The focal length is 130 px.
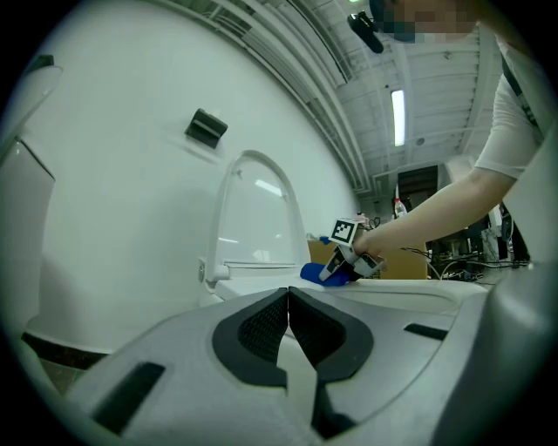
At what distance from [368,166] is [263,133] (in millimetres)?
3193

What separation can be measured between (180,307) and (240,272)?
0.320 meters

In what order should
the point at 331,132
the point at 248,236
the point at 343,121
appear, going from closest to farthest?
the point at 248,236
the point at 343,121
the point at 331,132

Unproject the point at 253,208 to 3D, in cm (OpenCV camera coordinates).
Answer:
(-10.1, -5.3, 47.0)

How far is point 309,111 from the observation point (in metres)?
1.481

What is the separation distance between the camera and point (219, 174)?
22.35 inches

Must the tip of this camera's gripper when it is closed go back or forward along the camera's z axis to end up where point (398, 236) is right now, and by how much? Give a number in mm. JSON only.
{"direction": "forward", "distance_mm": 118}

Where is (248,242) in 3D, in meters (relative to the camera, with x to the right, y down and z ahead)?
(-0.102, 0.062, 0.411)

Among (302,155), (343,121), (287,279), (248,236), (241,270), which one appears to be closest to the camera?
(241,270)

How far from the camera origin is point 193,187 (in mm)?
471

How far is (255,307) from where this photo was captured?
0.073 metres

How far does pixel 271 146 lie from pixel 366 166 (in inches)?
122.40

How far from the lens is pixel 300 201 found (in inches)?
42.94

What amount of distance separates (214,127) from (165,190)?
359 mm

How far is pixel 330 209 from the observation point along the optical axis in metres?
1.635

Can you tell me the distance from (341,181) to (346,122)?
1091 millimetres

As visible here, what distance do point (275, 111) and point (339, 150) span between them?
1.687 metres

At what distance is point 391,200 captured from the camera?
349.2 cm

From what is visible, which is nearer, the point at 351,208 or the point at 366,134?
the point at 366,134

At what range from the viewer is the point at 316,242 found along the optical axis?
85.4 cm

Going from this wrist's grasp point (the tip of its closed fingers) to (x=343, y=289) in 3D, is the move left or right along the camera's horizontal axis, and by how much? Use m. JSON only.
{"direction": "right", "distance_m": 0.158}

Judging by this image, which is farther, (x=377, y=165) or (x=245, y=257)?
(x=377, y=165)

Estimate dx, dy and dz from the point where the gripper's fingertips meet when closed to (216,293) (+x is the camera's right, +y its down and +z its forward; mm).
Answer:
(-144, 95, 135)

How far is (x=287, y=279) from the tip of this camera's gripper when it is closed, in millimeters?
289

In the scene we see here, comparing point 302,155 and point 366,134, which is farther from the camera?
point 366,134

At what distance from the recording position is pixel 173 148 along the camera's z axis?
16.33 inches

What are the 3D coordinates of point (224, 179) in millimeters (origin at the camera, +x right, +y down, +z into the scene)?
(-175, -135, 379)
